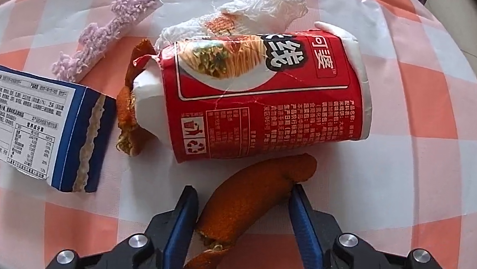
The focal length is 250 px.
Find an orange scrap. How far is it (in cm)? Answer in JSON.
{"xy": [261, 185], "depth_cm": 11.0}
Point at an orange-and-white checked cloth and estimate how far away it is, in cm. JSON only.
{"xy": [412, 185], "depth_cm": 12.8}
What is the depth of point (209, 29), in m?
0.12
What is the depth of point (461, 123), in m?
0.14
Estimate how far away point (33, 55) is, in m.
0.14
